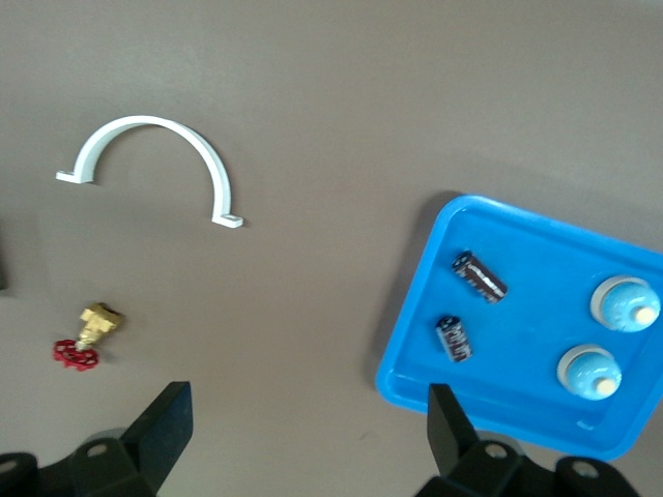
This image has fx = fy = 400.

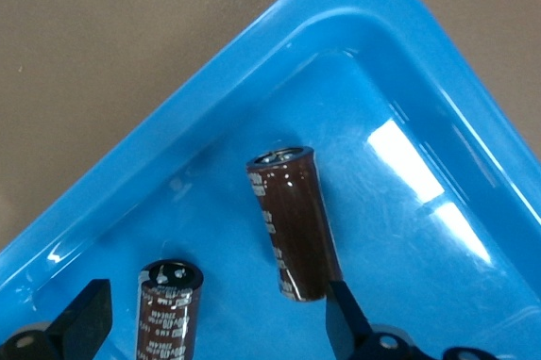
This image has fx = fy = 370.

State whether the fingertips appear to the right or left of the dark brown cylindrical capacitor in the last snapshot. Right
